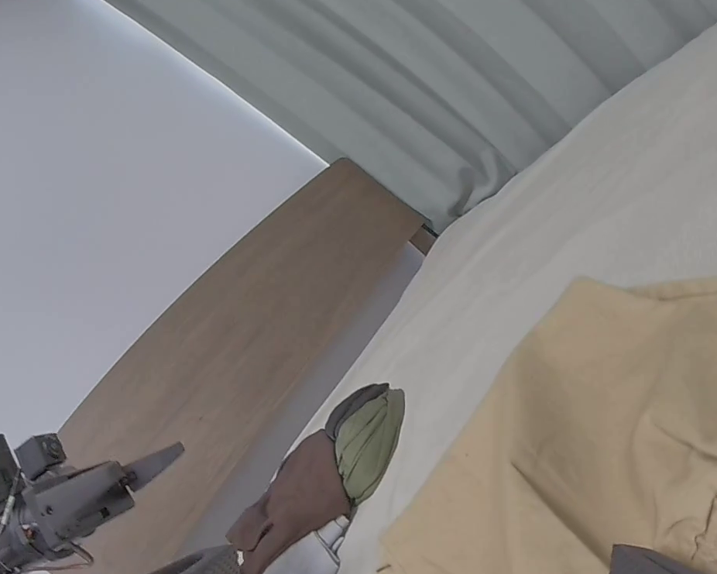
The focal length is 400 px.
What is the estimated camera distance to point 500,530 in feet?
0.532

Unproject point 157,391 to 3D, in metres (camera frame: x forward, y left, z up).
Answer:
(0.917, 0.494, -0.237)

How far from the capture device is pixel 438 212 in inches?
52.67

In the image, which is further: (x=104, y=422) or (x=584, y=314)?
(x=104, y=422)

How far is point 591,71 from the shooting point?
853 millimetres

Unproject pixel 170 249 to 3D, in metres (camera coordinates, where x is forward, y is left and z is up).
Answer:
(1.154, 0.550, 0.118)

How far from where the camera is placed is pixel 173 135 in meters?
1.330

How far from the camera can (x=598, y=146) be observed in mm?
628

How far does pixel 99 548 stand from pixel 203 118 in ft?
4.417

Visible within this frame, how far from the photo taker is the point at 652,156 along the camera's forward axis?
40.2 cm

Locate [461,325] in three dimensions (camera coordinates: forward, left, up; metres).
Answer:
(0.561, -0.146, -0.054)

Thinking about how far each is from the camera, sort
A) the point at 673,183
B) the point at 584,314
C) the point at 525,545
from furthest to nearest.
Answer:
the point at 673,183
the point at 584,314
the point at 525,545

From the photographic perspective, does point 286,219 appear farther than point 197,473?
Yes

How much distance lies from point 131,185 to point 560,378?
4.407 feet

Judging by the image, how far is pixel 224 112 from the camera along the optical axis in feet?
4.754

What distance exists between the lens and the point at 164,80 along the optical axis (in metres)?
1.419

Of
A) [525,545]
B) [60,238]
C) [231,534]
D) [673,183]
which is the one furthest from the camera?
[60,238]

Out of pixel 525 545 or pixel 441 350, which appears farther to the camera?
pixel 441 350

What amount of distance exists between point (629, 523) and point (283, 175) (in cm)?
143.0

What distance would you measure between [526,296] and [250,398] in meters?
0.765

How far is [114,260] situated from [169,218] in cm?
20.7

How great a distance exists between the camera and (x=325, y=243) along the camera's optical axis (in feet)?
4.149

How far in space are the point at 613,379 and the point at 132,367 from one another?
1.025m
